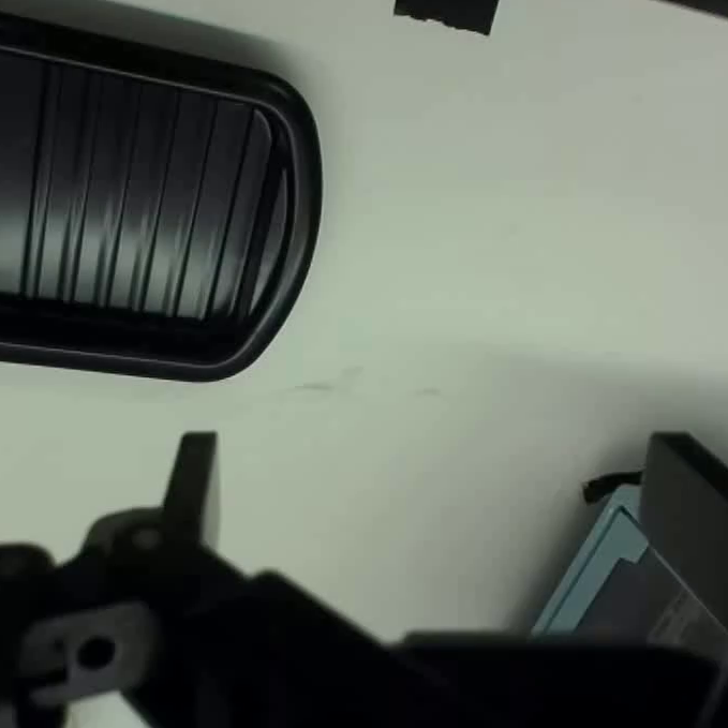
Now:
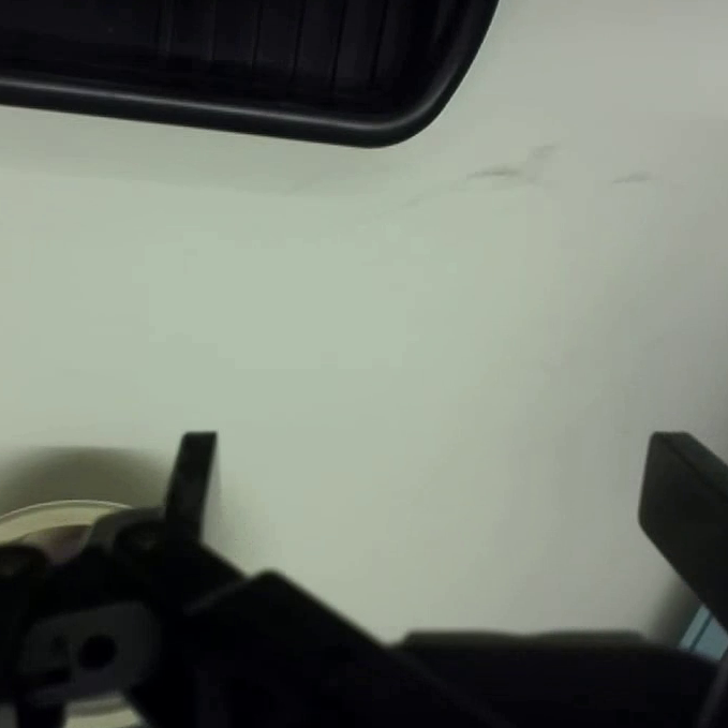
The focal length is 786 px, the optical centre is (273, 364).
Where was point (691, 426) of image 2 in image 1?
[476, 573]
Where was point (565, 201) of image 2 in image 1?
[370, 409]
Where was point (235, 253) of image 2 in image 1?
[91, 445]
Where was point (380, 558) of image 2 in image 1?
hidden
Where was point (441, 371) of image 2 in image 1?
[267, 533]
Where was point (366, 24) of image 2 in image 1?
[203, 283]
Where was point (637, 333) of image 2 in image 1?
[431, 506]
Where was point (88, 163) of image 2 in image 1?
out of view
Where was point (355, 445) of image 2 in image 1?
hidden
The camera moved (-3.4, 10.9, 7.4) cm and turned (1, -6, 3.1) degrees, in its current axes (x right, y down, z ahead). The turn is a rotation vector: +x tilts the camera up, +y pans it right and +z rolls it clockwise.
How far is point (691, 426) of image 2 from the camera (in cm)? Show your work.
Match in image 1: (476, 573)
Lens distortion: small
With the camera's turn undone = (476, 573) rotated by (-1, 6, -3.1) degrees = (580, 581)
Parallax in y = 581 - 426 = 155 px
Pixels from centre = 581 - 364 = 217 px
Depth = (focal length * move down - pixels from centre * move ahead) / parallax = (786 * 10.9 - 217 * 7.4) / 155 = (8567.4 - 1605.8) / 155 = 6961.6 / 155 = 44.9 cm
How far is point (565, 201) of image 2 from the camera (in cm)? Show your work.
Match in image 1: (370, 409)
Lens distortion: small
With the camera's turn undone = (370, 409) rotated by (-1, 6, -3.1) degrees = (458, 416)
Parallax in y = 416 - 201 = 215 px
Pixels from centre = 416 - 364 = 52 px
Depth = (focal length * move down - pixels from centre * move ahead) / parallax = (786 * 10.9 - 52 * 7.4) / 215 = (8567.4 - 384.8) / 215 = 8182.6 / 215 = 38.1 cm
